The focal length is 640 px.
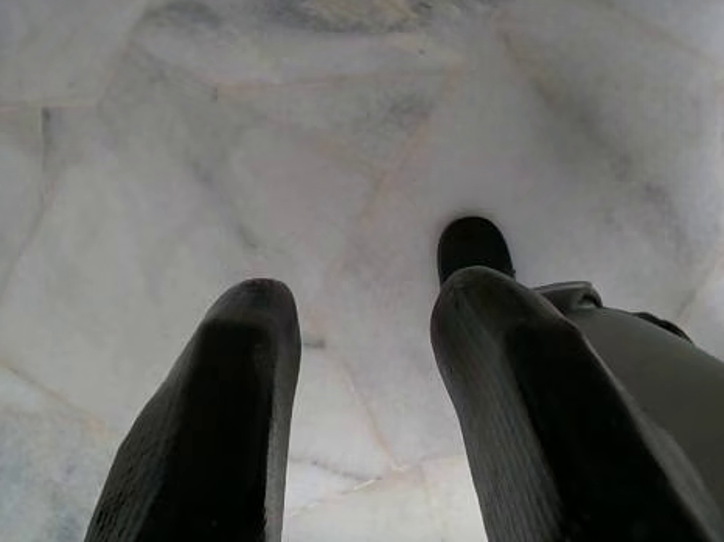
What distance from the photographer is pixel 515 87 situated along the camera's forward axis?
63.9 centimetres

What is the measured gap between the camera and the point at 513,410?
0.069 metres

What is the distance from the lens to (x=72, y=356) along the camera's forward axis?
0.690 meters

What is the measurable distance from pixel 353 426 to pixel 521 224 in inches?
10.58

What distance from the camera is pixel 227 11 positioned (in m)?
0.658

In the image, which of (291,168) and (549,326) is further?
(291,168)

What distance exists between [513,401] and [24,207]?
29.24 inches

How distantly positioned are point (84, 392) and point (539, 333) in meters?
0.710

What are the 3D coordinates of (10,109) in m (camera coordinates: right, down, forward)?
(-0.400, -0.184, 0.688)

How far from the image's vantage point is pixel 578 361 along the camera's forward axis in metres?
0.071

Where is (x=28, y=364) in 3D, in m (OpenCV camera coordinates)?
(-0.377, 0.106, 0.695)

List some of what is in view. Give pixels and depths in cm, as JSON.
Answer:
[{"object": "pale floor tiles", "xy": [5, 196], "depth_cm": 69.2}]

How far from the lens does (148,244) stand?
0.677 meters

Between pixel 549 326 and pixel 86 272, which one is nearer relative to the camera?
pixel 549 326

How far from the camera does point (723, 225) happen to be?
0.633 m

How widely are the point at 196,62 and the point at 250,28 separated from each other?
2.72 inches

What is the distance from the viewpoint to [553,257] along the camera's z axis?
2.114ft

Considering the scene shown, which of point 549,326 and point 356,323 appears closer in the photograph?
point 549,326
